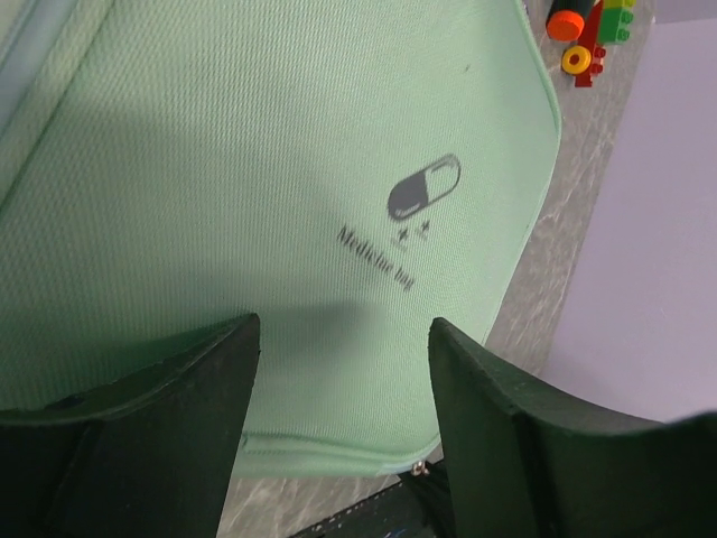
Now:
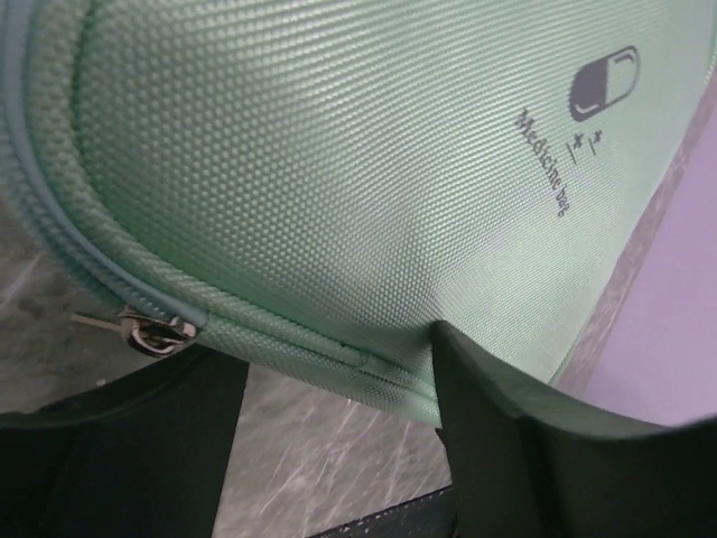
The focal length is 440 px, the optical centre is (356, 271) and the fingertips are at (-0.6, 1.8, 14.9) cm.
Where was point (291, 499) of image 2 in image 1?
[258, 510]
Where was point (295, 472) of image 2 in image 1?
[257, 486]
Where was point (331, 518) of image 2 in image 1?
[301, 520]
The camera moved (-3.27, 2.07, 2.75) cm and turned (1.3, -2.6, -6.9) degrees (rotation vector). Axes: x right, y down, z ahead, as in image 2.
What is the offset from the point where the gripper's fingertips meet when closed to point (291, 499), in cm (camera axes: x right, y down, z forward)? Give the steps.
Same point in image 1: (258, 510)
Lens distortion: small
Without the rotation = (258, 510) rotated by (-1.3, 2.6, 6.9) degrees = (249, 508)
Parallax in x = 249 - 291 = -42 px
Pixels from centre = 249 - 356 = -107 px
Depth = (focal length * move right - pixels from centre * move ahead) / parallax = (440 * (-3.27) - (-107) * 2.75) / (-42) = (-1438.8 - (-294.25)) / (-42) = -1144.55 / (-42) = 27.3 cm
Right of the camera = (x - centre x) * depth / focal length = (291 - 356) * 27.3 / 440 = -4.0 cm
Down from the camera = (y - centre y) * depth / focal length = (499 - 271) * 27.3 / 440 = 14.1 cm
From the fingertips = (right, down, depth) - fingertips = (-4.0, 14.1, 27.3) - (-0.6, 1.8, 14.9) = (-3.4, 12.3, 12.4) cm
Between the fingers? no
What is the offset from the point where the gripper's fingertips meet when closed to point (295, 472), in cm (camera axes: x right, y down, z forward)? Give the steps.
Same point in image 1: (257, 486)
Lens distortion: small
Without the rotation = (257, 486) rotated by (-1.3, 2.6, 6.9) degrees = (251, 484)
Parallax in x = 251 - 295 = -44 px
Pixels from centre = 251 - 356 = -105 px
Depth = (focal length * move right - pixels from centre * move ahead) / parallax = (440 * (-3.27) - (-105) * 2.75) / (-44) = (-1438.8 - (-288.75)) / (-44) = -1150.05 / (-44) = 26.1 cm
Right of the camera = (x - centre x) * depth / focal length = (295 - 356) * 26.1 / 440 = -3.6 cm
Down from the camera = (y - centre y) * depth / focal length = (472 - 271) * 26.1 / 440 = 11.9 cm
From the fingertips = (right, down, depth) - fingertips = (-3.6, 11.9, 26.1) - (-0.6, 1.8, 14.9) = (-3.0, 10.1, 11.2) cm
Between the fingers? no
